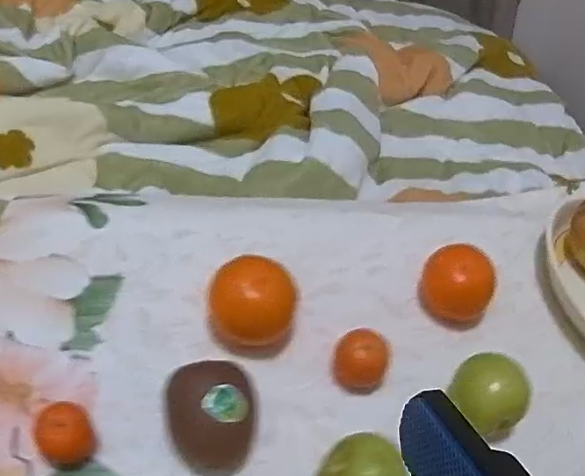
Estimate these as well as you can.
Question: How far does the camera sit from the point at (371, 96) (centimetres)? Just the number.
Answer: 89

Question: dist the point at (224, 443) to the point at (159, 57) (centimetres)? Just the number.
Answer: 75

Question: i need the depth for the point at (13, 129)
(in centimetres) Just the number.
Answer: 68

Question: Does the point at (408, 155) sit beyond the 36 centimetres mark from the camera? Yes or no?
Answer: yes

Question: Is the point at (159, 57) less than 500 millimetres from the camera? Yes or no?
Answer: no

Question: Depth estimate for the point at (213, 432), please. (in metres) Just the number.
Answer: 0.27

